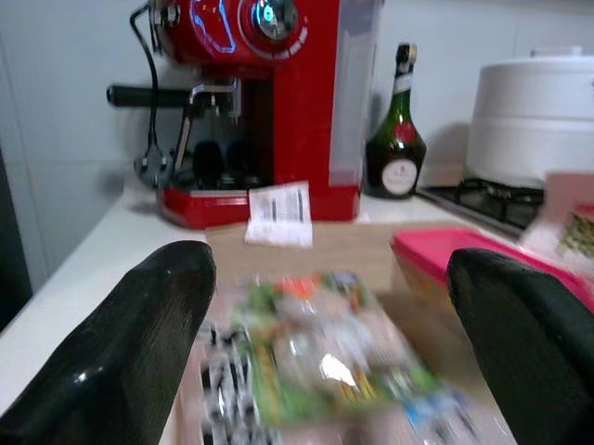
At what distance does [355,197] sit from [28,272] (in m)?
0.53

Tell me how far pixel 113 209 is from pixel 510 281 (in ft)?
1.69

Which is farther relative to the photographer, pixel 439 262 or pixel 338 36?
pixel 338 36

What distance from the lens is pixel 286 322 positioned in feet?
0.67

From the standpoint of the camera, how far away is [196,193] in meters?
0.43

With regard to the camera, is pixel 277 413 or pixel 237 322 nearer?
pixel 277 413

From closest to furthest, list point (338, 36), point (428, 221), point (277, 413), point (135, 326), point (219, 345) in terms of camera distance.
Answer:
point (135, 326) < point (277, 413) < point (219, 345) < point (338, 36) < point (428, 221)

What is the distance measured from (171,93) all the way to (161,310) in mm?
456

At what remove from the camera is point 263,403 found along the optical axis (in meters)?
0.15

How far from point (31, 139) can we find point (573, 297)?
0.67m

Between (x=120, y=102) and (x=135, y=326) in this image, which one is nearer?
(x=135, y=326)

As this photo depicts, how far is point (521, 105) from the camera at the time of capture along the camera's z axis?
510mm

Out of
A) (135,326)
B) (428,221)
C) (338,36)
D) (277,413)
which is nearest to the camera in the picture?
(135,326)

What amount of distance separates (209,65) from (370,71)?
187mm

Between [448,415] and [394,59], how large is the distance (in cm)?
61.7

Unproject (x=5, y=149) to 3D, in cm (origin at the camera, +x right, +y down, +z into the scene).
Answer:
(-42.7, -10.7, 54.5)

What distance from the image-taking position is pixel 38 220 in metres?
0.59

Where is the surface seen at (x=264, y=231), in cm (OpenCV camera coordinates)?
(-4.0, 0.9, 41.8)

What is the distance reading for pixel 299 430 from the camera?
0.14 metres

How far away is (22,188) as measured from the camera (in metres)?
0.57

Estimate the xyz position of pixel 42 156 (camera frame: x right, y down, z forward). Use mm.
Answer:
(-384, -101, 560)

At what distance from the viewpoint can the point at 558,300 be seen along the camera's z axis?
0.07m

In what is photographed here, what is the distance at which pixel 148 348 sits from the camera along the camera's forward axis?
0.06m
